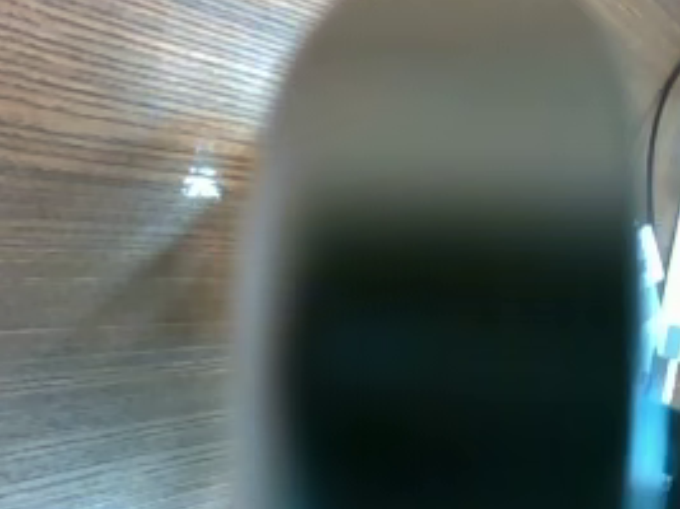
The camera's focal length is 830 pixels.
distance between the surface at (115, 179) and the surface at (6, 334) (centimetres) ... 5
distance between the surface at (182, 80) and the surface at (8, 6) (centimetres) ... 5
distance between the surface at (47, 253) and the surface at (169, 13) (centimetres) ... 8
the surface at (47, 253) distance from lens (centimetres) ... 24
camera-to-surface at (199, 446) distance (centimetres) ... 30
sensor-to-surface at (115, 179) distance (centimetres) ... 25
